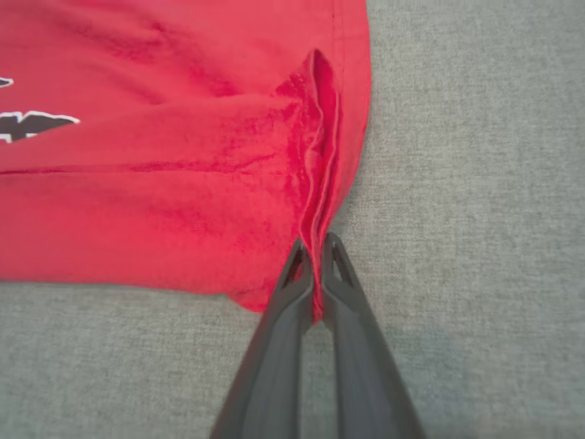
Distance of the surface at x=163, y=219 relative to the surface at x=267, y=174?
4.8 cm
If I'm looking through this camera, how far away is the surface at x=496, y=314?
9.6 cm
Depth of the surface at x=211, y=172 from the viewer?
13.0 cm
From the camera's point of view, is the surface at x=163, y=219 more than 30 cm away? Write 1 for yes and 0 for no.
0
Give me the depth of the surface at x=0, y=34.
18.9 cm
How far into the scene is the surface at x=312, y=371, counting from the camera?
9.9 cm
